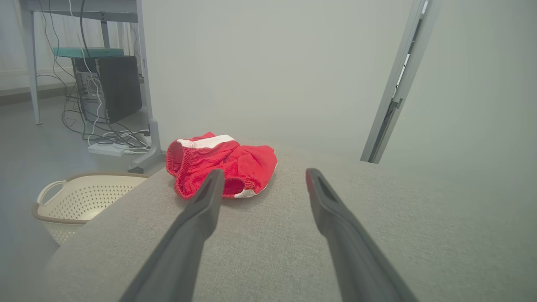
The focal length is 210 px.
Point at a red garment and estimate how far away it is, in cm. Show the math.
Pixel: (200, 154)
Edges: (166, 165), (276, 164)
Apparent span = √((276 − 166)² + (165 − 164)²) = 110 px
Actual span ≈ 17.5 cm
Depth = focal length × actual span / apparent span = 210 × 17.5 / 110 = 33.4 cm
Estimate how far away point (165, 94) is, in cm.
90.6
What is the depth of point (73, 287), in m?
0.18
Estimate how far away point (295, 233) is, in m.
0.26
